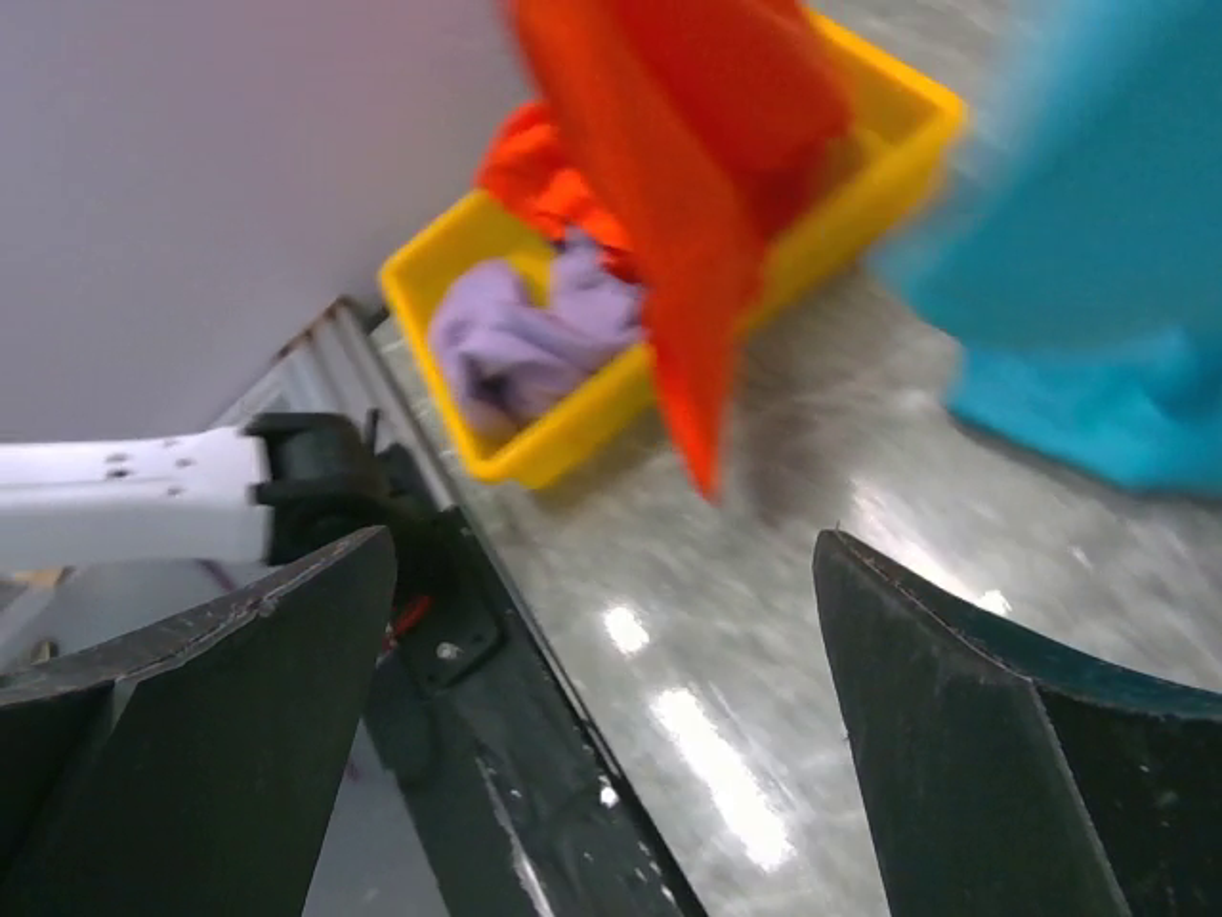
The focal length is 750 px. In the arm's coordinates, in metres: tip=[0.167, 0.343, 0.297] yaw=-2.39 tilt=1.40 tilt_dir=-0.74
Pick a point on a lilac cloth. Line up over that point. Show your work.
Lilac cloth: pixel (510, 358)
Where the gripper would land: (856, 742)
Error right in the picture ≈ -0.162 m
Error up in the picture ≈ 0.222 m
Picture right, in the arm's axes = (cos(yaw), sin(yaw)) = (cos(-2.39), sin(-2.39)) = (-0.731, -0.683)
Picture up, in the arm's axes = (-sin(yaw), cos(yaw)) = (0.683, -0.731)
Move = error right · picture right + error up · picture up = -0.162 · (-0.731, -0.683) + 0.222 · (0.683, -0.731) = (0.270, -0.052) m
Goal = tip + move = (0.167, 0.343) + (0.270, -0.052) = (0.437, 0.291) m
Length of the move = √(0.270² + (-0.052)²) = 0.275 m
Lined up to begin with (within 0.02 m)? 0.275 ≥ 0.02, so no
